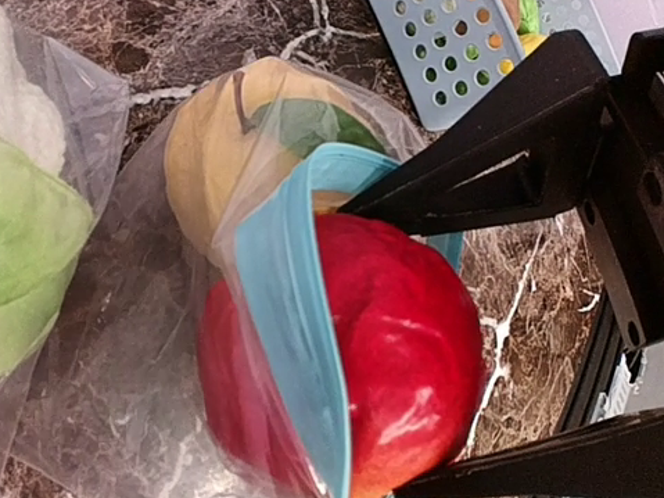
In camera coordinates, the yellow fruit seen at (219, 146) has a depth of 121 mm.
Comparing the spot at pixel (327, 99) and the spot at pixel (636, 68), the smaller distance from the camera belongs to the spot at pixel (636, 68).
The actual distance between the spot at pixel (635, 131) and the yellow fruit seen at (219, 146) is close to 106 mm.
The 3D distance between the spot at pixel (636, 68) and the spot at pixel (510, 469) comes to 100 mm.
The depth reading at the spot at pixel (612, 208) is 124 mm.
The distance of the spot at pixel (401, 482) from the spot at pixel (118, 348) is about 117 mm.
